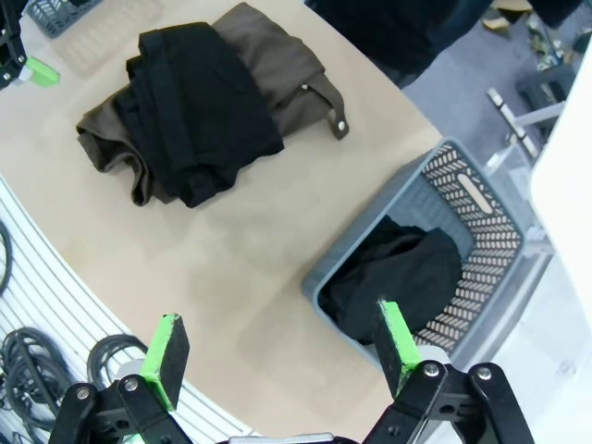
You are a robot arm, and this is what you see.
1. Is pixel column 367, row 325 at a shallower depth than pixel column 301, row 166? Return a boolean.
True
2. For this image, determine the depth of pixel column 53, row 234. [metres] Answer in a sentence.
Its depth is about 0.430 metres.
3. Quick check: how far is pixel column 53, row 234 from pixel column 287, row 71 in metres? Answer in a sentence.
That's roughly 0.430 metres.
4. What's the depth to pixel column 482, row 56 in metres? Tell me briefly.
Estimated at 1.672 metres.
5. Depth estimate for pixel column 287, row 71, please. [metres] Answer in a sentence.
Its depth is about 0.427 metres.
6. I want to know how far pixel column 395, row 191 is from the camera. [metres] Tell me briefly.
Approximately 0.413 metres.
